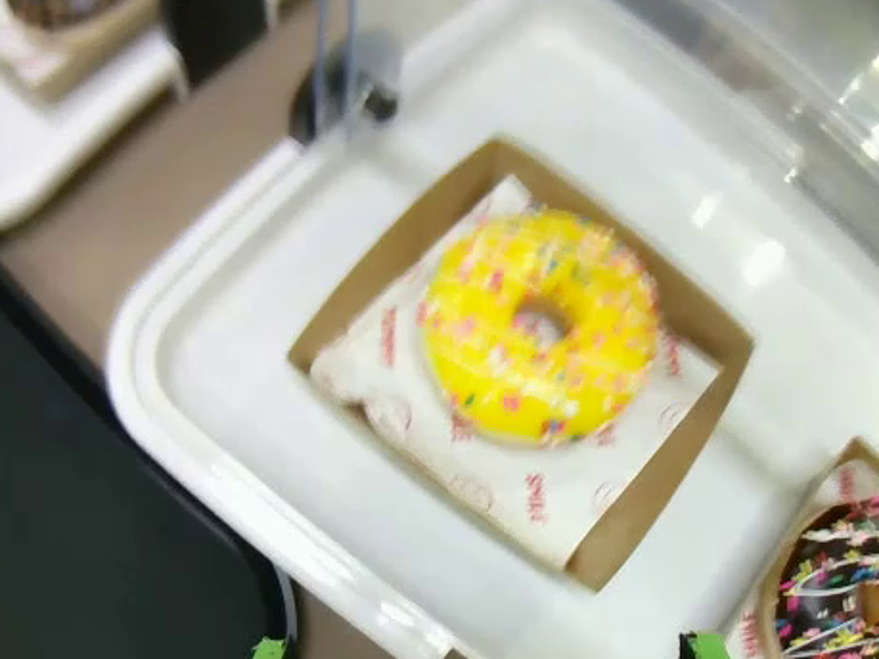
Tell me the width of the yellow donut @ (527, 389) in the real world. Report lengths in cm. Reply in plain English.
Something like 9.0 centimeters.
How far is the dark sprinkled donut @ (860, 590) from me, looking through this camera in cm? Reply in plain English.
It's about 26.8 centimeters away.
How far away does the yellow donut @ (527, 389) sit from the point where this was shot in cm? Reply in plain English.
25.1 centimeters or so.
